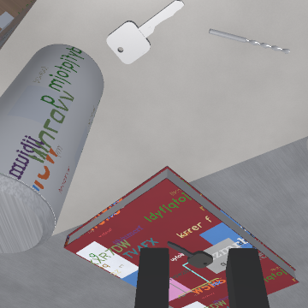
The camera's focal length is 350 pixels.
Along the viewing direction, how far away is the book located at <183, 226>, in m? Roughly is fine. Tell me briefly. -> About 0.33 m from the camera.
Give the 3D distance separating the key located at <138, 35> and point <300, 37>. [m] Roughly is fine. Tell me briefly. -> ~0.11 m
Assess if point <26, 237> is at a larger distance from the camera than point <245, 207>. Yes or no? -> no
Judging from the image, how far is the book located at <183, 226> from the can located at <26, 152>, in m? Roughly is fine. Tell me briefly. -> It's about 0.21 m.
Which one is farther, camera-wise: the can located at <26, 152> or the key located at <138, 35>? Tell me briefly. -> The key is the more distant one.
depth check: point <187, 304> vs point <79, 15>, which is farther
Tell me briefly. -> My answer is point <187, 304>.
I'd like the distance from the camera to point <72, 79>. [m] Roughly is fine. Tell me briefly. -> I'd estimate 0.21 m.
